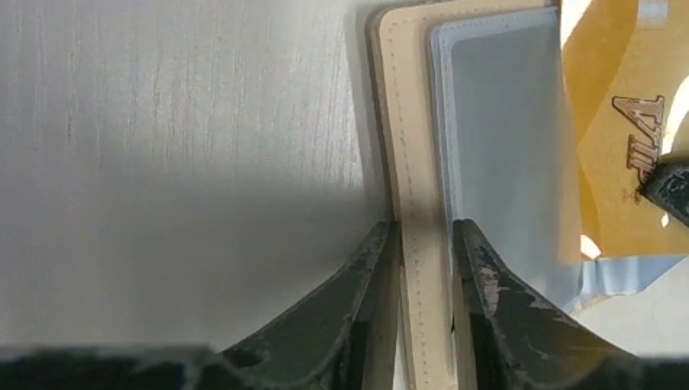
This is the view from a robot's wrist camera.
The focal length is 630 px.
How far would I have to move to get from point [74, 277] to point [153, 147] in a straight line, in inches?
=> 1 inch
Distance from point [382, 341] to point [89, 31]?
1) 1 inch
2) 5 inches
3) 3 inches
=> 3)
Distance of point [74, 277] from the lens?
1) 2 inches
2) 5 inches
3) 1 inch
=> 2)
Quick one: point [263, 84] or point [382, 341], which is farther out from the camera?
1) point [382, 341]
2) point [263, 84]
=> 2)
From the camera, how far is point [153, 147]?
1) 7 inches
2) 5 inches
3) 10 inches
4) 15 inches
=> 2)
